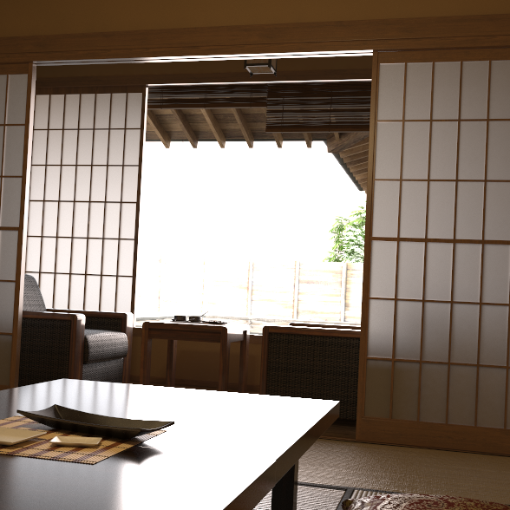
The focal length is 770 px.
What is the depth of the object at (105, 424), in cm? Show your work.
Edges: (18, 411), (158, 430)
Physical size: about 32.0 cm
Size in pixels = sqrt((158 - 18)^2 + (430 - 411)^2) = 141 px
Depth = focal length * physical size / size in pixels = 770 * 32.0 / 141 = 174.8 cm
